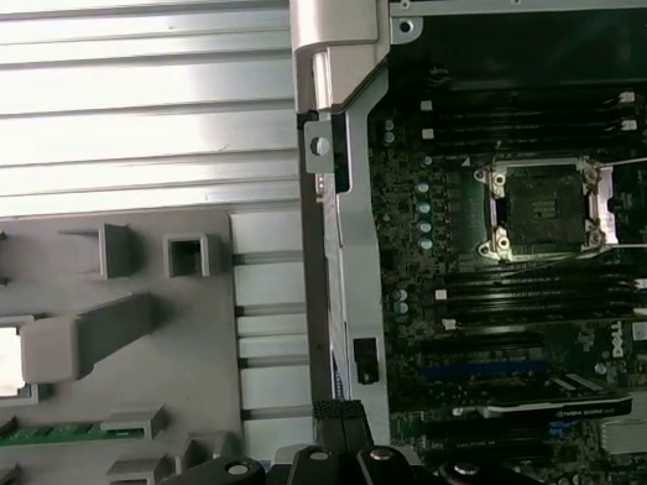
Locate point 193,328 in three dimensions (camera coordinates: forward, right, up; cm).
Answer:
(37.1, -9.8, -6.5)

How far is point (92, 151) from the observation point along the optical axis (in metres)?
0.372

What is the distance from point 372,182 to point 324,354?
131 mm

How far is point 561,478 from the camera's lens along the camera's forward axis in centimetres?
36.8

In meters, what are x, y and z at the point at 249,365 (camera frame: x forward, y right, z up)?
(0.379, -0.057, -0.095)

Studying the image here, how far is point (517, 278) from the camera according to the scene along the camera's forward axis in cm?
36.5

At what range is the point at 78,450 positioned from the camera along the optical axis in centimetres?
36.5

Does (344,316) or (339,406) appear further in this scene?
(344,316)

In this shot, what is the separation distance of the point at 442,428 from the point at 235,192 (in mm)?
234

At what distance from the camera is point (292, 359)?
1.244 feet

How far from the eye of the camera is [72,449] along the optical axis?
1.196 ft

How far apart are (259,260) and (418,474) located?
0.280 m

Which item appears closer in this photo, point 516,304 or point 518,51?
point 518,51

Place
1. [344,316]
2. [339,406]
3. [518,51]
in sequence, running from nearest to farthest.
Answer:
[339,406], [344,316], [518,51]

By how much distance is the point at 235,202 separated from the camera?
37.8 cm

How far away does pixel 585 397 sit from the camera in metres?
0.298

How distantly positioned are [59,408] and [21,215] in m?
0.150

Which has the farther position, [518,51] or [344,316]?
[518,51]

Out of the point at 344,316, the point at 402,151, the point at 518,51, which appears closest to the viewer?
the point at 344,316

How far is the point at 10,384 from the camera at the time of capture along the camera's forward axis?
13.75 inches

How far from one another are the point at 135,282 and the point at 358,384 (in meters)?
0.223

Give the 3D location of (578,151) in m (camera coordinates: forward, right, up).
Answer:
(0.366, 0.189, 0.068)

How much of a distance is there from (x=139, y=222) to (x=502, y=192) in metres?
0.274
